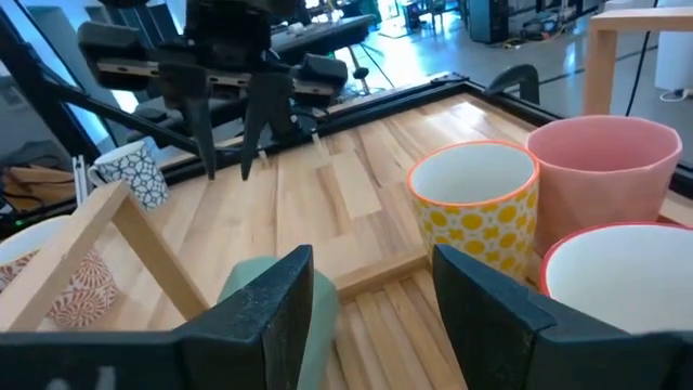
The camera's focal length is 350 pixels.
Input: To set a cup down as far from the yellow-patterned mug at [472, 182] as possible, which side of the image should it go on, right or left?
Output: left
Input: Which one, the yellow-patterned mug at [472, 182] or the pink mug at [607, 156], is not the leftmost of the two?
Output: the pink mug
